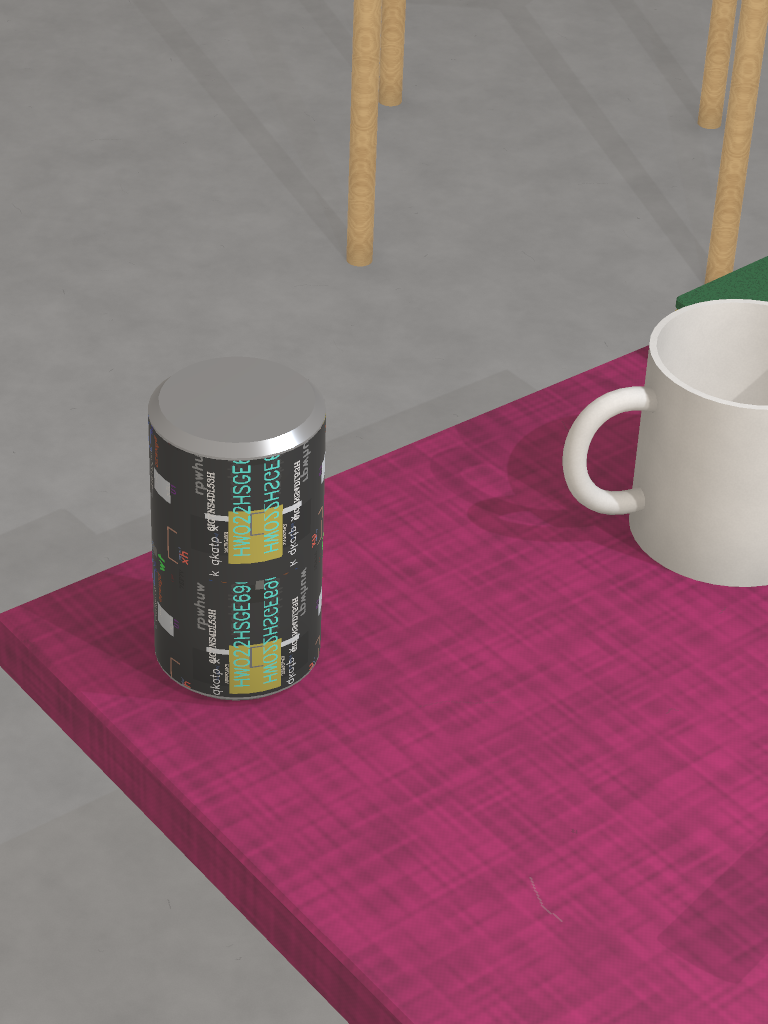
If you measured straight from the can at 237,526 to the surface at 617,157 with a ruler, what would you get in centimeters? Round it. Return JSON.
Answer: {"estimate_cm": 193}
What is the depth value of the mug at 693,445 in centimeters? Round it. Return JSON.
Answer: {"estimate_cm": 96}
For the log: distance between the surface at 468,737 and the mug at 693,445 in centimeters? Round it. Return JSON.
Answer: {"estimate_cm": 16}
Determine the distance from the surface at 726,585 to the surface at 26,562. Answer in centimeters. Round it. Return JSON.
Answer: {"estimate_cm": 118}
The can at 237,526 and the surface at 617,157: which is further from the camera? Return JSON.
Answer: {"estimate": "surface at 617,157"}
